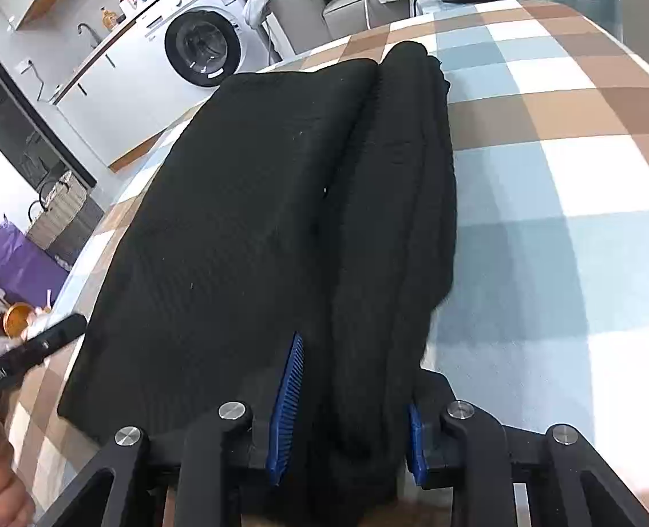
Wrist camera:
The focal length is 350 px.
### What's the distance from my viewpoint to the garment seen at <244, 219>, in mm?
About 179mm from the camera.

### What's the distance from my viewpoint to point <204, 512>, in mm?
About 47mm from the camera.

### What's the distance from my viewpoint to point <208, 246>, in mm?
About 180mm from the camera.

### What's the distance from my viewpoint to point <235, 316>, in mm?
About 147mm from the camera.

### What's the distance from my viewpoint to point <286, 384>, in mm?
About 86mm from the camera.

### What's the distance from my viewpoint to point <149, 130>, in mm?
About 2380mm from the camera.

